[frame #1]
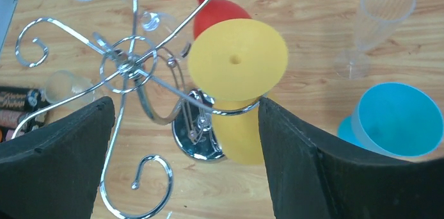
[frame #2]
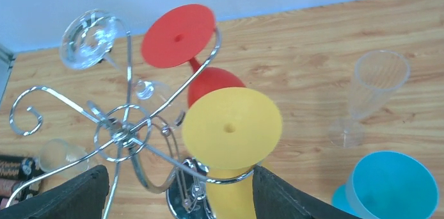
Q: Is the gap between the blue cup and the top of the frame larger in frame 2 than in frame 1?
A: Yes.
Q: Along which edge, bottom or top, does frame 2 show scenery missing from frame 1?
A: Top.
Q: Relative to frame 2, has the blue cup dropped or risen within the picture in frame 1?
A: Risen.
